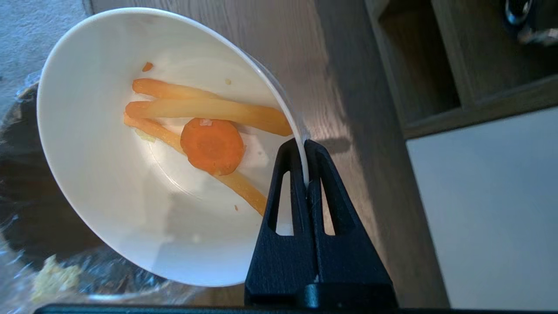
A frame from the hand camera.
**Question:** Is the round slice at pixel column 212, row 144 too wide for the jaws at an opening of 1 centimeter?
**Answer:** yes

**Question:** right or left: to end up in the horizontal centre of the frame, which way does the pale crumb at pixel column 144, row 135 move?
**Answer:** right

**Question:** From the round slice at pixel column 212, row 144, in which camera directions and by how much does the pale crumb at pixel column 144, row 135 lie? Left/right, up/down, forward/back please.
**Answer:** 4 centimeters to the left; 1 centimeter up; 2 centimeters forward

